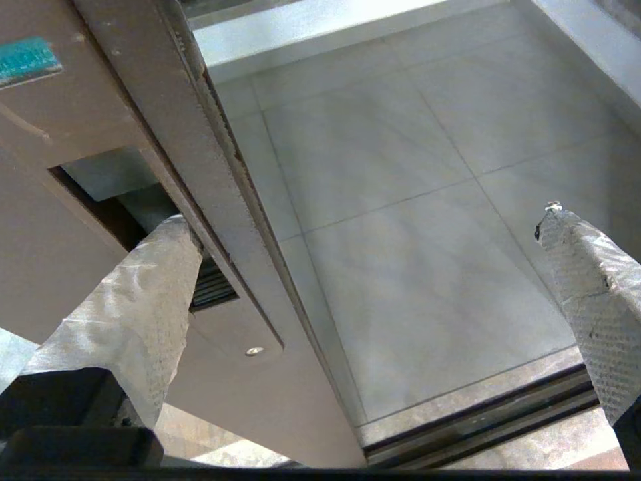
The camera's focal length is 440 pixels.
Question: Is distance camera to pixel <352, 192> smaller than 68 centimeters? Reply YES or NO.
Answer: NO

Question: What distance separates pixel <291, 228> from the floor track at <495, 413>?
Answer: Roughly 82.3 centimeters in a straight line.

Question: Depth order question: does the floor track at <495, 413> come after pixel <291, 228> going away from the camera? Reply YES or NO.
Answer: NO

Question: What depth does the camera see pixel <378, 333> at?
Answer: 126.3 centimeters.

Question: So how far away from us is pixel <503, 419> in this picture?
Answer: About 106.8 centimeters from the camera.

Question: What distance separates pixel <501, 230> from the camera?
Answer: Close to 137.3 centimeters.

